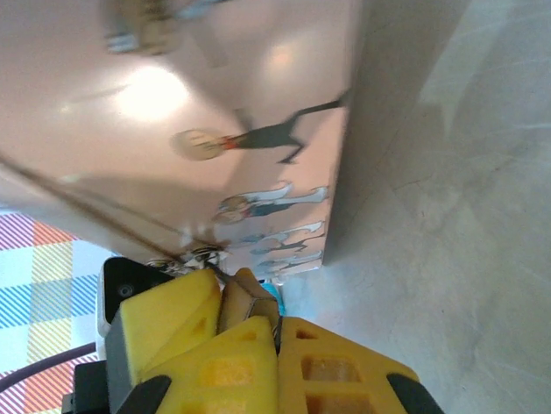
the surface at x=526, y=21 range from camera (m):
0.076
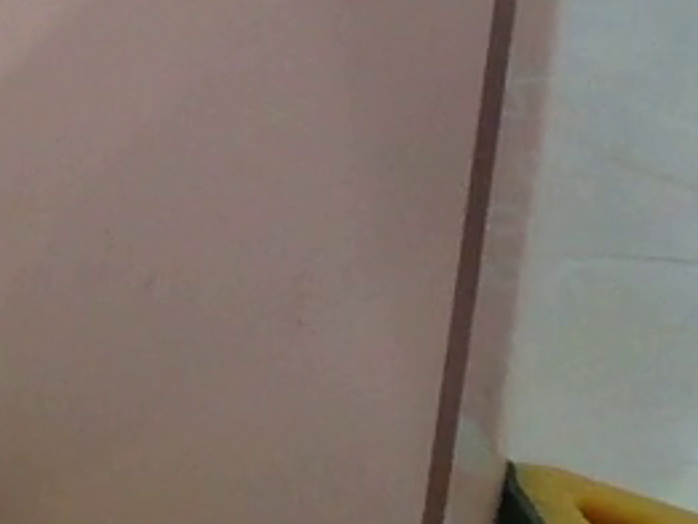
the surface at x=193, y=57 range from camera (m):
0.079
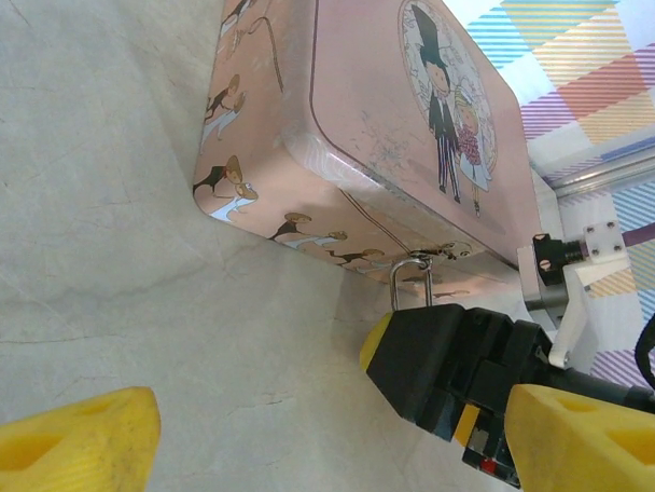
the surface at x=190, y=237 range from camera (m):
0.201
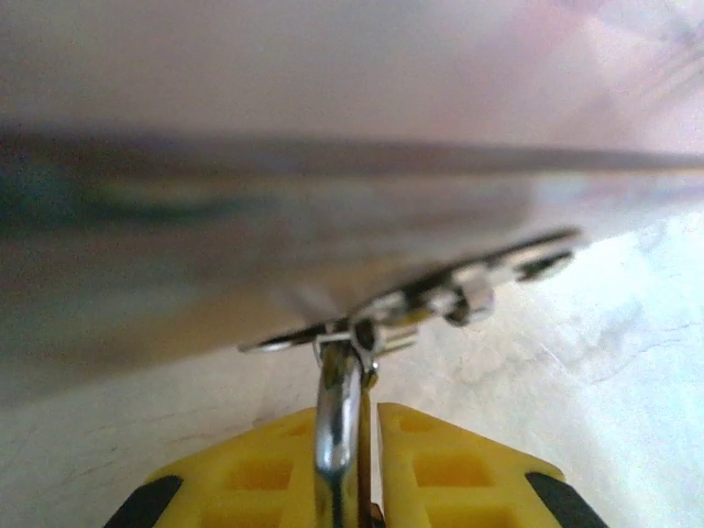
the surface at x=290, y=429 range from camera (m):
0.079
